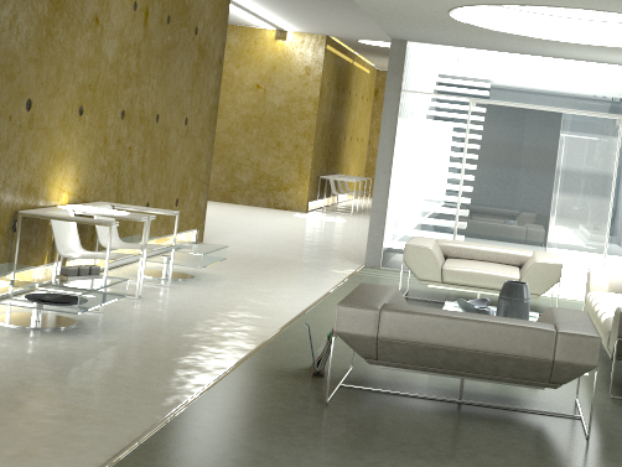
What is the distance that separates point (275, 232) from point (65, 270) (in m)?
8.37

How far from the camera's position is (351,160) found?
2544 cm

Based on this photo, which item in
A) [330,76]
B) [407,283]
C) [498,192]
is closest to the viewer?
[407,283]

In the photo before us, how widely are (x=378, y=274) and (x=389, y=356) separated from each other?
242 inches

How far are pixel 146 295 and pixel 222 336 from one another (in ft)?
5.28

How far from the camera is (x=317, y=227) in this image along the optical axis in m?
17.6

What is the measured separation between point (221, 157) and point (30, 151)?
40.0ft

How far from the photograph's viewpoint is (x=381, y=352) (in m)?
6.22

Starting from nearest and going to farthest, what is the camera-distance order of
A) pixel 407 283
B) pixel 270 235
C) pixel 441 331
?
pixel 441 331, pixel 407 283, pixel 270 235

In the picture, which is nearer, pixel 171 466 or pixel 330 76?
pixel 171 466

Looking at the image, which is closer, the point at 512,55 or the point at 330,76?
the point at 512,55

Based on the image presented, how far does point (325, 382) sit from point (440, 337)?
1.00m

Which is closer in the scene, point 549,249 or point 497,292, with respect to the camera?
point 497,292

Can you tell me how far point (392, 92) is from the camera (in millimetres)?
12850

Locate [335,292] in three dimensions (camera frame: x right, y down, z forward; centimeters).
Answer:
(24, 56, 1057)

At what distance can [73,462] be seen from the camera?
4816 millimetres

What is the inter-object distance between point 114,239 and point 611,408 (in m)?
4.68

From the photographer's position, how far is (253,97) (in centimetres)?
2043

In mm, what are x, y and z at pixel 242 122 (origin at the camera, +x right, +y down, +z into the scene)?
(-1260, -2068, 20498)

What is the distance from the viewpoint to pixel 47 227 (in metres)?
8.99

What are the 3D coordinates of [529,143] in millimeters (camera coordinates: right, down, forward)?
(2538, -1048, 12571)

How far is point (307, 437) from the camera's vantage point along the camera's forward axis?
18.1 feet

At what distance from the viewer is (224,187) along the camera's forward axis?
20.6m
